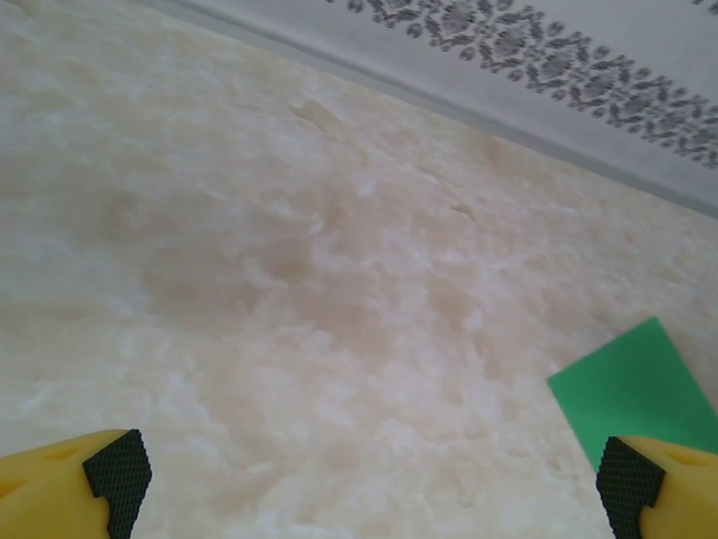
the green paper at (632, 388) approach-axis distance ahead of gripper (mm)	268
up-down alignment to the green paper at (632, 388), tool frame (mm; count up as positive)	-195
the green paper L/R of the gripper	right
